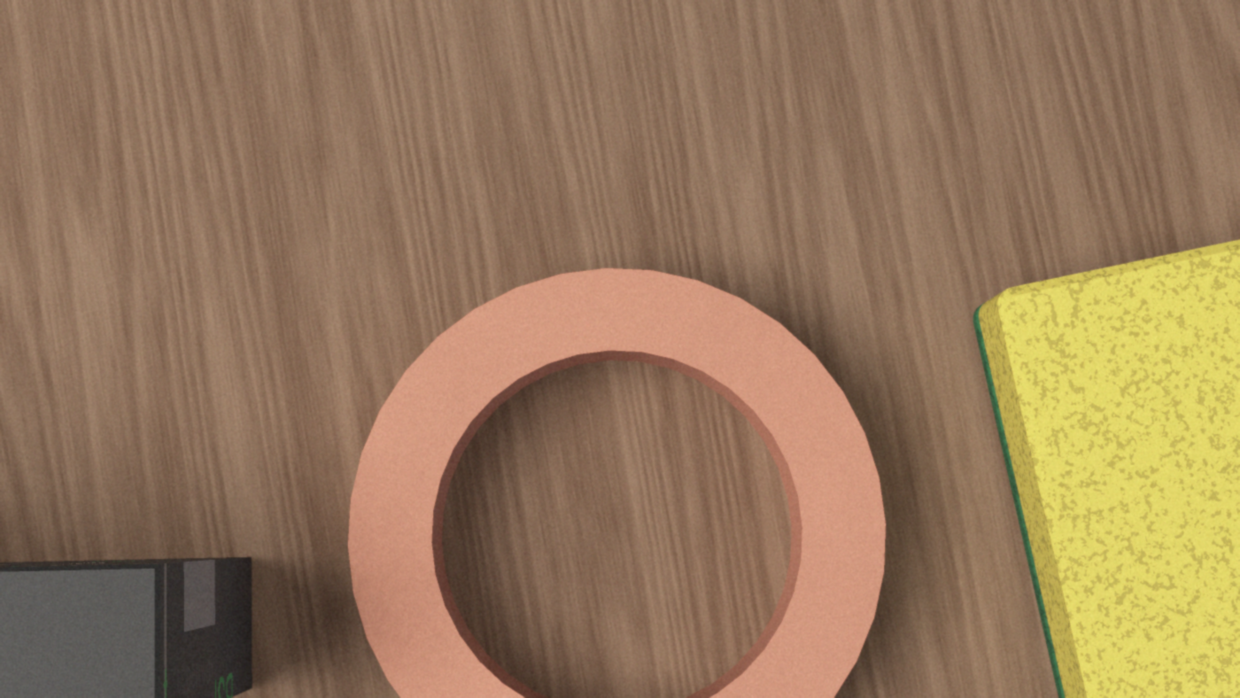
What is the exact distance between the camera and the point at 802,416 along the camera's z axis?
15.71 inches

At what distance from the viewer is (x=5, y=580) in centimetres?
33.4

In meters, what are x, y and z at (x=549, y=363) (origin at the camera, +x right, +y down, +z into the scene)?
(-0.015, 0.003, 0.401)

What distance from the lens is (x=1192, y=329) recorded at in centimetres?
39.4

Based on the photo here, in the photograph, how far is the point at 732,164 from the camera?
42.8 centimetres

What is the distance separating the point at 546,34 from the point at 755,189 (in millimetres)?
58

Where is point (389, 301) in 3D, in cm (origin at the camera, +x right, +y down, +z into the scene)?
(-5.1, -1.0, 42.5)

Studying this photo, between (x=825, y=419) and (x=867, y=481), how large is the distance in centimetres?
1.5

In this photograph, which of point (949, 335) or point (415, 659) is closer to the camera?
point (415, 659)

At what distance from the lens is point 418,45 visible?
1.412ft

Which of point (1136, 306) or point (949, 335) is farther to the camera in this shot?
point (949, 335)

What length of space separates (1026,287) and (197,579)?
17.5 cm

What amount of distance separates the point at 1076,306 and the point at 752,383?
68 mm

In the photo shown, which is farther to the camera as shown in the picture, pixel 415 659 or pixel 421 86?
pixel 421 86

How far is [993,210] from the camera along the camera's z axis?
427mm

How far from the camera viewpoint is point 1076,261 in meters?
0.426

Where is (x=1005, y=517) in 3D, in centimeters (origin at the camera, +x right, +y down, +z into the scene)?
(8.4, 3.7, 42.1)

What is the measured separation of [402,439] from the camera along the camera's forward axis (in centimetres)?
39.8

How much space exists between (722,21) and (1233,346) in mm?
131

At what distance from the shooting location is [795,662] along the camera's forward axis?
1.294 ft

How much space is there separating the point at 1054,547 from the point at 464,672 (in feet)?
0.401
